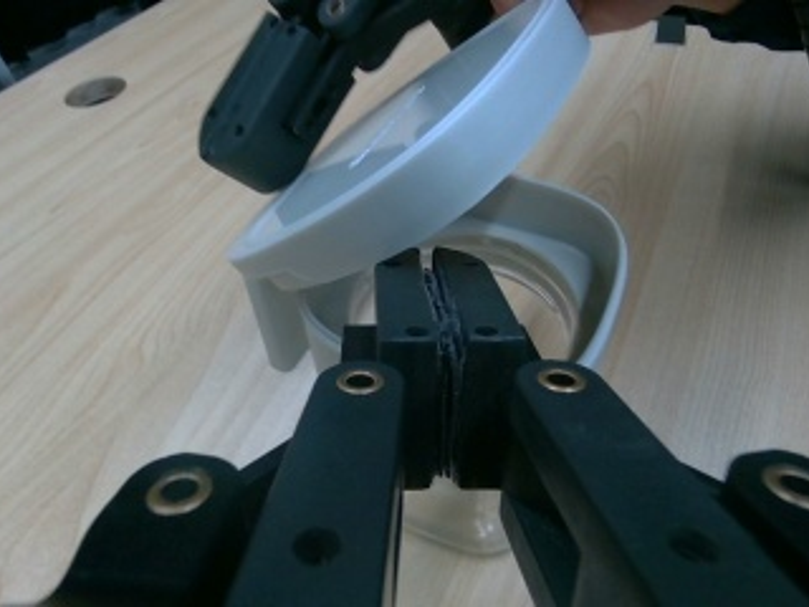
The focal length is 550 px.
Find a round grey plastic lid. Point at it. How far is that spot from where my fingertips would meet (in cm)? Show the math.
Where the fingertips would meet: at (436, 313), depth ≈ 11.2 cm
Round grey plastic lid: at (425, 155), depth ≈ 9.2 cm
Ahead = object depth − fingertip depth = 9.2 − 11.2 = -2.0 cm
Right of the fingertips ≈ -0.3 cm
Down from the fingertips ≈ -2.7 cm
Total distance = √(ahead² + right² + down²) = √((-2.0)² + (-0.3)² + (-2.7)²) = 3.4 cm
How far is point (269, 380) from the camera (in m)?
0.246
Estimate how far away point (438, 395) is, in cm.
8.7
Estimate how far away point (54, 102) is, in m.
0.438
